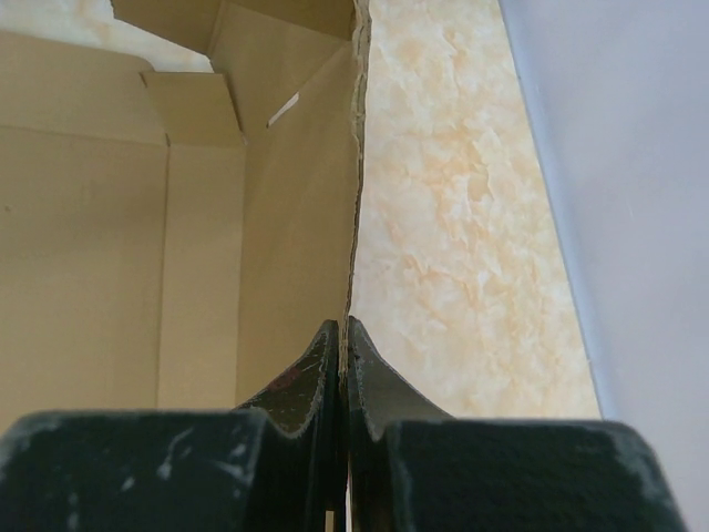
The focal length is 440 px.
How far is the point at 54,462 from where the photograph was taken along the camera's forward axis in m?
0.031

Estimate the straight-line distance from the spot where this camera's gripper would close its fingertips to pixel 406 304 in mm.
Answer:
249

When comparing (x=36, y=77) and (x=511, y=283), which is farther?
(x=511, y=283)

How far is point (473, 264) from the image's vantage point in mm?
418

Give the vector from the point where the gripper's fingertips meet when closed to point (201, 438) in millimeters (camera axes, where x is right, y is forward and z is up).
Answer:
(-8, -117, 7)

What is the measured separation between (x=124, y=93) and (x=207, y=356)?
0.656ft

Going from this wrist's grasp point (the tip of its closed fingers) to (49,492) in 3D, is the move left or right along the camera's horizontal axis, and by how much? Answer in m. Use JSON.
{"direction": "left", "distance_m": 0.017}

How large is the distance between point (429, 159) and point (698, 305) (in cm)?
26.1

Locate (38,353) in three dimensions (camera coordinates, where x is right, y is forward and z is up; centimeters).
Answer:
(-21.4, 29.1, -5.6)

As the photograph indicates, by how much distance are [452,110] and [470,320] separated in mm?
201

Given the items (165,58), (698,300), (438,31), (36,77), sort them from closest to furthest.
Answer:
(36,77), (165,58), (698,300), (438,31)

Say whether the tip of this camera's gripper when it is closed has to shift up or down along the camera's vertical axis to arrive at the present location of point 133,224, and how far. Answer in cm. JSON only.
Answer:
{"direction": "up", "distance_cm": 5.3}

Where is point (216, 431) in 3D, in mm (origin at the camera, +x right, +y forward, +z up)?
(-10, 33, -12)

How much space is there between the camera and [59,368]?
294 millimetres

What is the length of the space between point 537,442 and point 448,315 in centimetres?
38.4

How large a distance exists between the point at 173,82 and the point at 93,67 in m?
0.054

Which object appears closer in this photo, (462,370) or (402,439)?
(402,439)

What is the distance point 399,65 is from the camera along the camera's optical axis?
39.0 cm

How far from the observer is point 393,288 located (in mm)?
389

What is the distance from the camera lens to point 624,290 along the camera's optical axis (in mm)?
423

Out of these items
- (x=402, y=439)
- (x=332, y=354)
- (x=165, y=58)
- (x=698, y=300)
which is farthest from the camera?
(x=698, y=300)

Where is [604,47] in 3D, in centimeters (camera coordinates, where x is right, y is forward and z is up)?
(21.4, 36.8, 19.1)

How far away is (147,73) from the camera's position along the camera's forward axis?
0.311 m

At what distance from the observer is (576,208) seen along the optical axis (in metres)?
0.444

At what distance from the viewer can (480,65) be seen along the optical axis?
0.420 metres

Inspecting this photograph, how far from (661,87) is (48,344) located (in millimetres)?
493

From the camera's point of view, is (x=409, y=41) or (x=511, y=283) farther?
(x=511, y=283)
